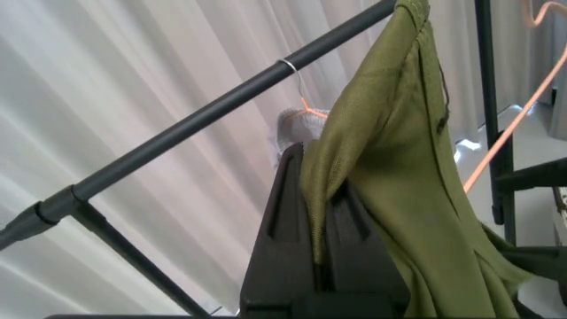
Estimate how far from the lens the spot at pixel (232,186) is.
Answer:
1.222 meters.
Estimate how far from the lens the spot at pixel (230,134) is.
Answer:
1.121 meters.
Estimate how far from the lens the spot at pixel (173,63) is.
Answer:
0.932 meters.
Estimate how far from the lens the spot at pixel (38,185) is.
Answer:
0.945 meters.
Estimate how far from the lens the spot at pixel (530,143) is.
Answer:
1.495 meters.
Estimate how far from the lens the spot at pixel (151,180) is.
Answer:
1.088 meters.
